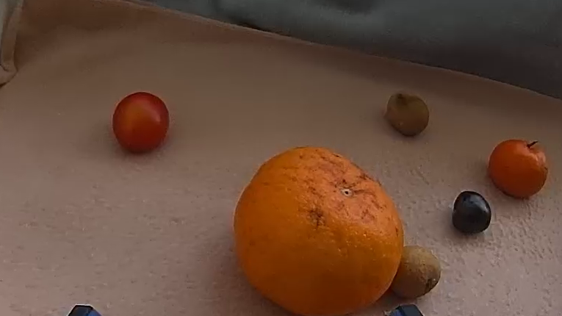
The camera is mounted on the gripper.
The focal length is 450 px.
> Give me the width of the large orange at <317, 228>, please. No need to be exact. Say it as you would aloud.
seven centimetres
